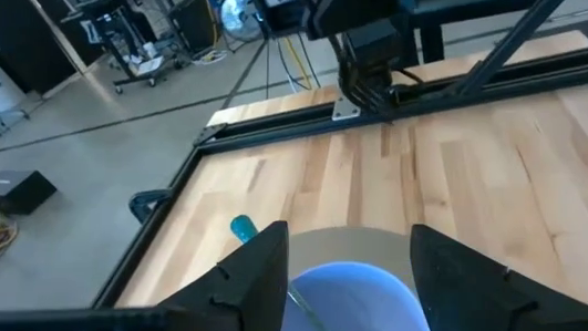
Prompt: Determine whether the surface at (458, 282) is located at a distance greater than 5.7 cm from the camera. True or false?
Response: True.

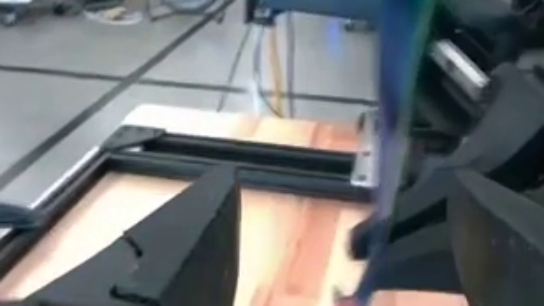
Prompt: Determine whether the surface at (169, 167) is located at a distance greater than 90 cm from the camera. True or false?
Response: False.

